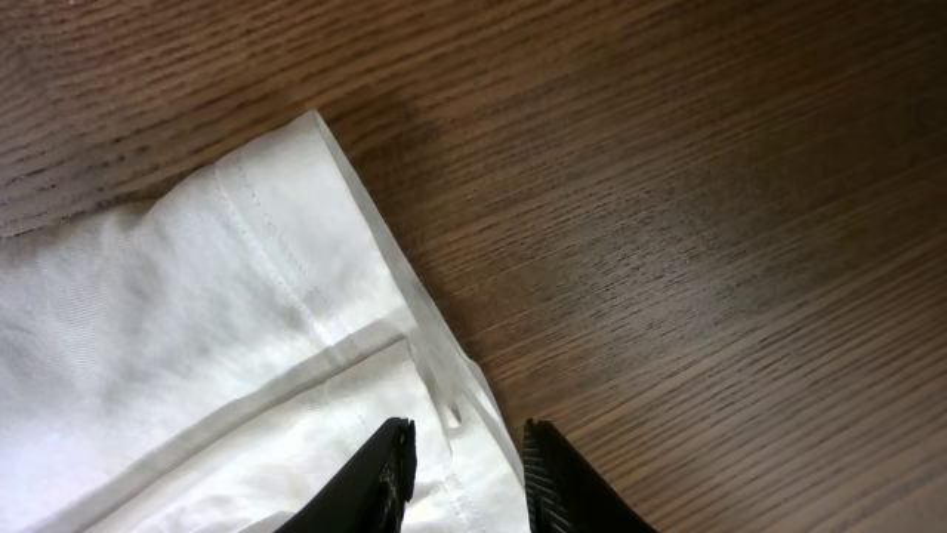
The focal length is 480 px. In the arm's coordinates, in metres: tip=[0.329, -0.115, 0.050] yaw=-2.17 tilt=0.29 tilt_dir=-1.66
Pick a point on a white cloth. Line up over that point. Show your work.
White cloth: pixel (225, 333)
Going straight down, the gripper lands at: (424, 334)
Error right in the image ≈ -0.054 m
Error up in the image ≈ 0.005 m
Image right, in the arm's axes = (cos(yaw), sin(yaw)) = (cos(-2.17), sin(-2.17)) = (-0.564, -0.826)
Image up, in the arm's axes = (-sin(yaw), cos(yaw)) = (0.826, -0.564)
Move = error right × image right + error up × image up = -0.054 × (-0.564, -0.826) + 0.005 × (0.826, -0.564) = (0.035, 0.042) m
Goal = tip + move = (0.329, -0.115) + (0.035, 0.042) = (0.364, -0.073) m
Distance to move = √(0.035² + 0.042²) = 0.055 m
Lined up to begin with (within 0.02 m)? 0.055 ≥ 0.02, so no
